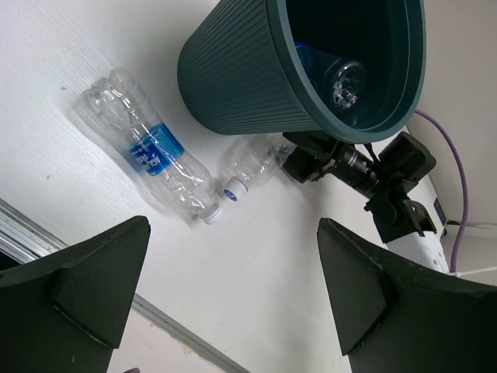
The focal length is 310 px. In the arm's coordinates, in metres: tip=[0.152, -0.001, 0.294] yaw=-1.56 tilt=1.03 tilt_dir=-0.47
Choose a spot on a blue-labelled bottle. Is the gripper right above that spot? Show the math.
Blue-labelled bottle: at (116, 108)
Going straight down, the gripper lands at: (99, 198)
Offset right in the image ≈ 0.007 m
Offset up in the image ≈ 0.103 m
Image right, in the arm's axes = (cos(yaw), sin(yaw)) = (cos(-1.56), sin(-1.56)) = (0.011, -1.000)
Image up, in the arm's axes = (-sin(yaw), cos(yaw)) = (1.000, 0.011)
Move = offset right · image right + offset up · image up = 0.007 · (0.011, -1.000) + 0.103 · (1.000, 0.011) = (0.103, -0.006) m
New position = tip + move = (0.152, -0.001) + (0.103, -0.006) = (0.255, -0.007) m
Length of the move = √(0.103² + (-0.006)²) = 0.103 m
Lined up (within 0.02 m)? 0.103 ≥ 0.02, so no
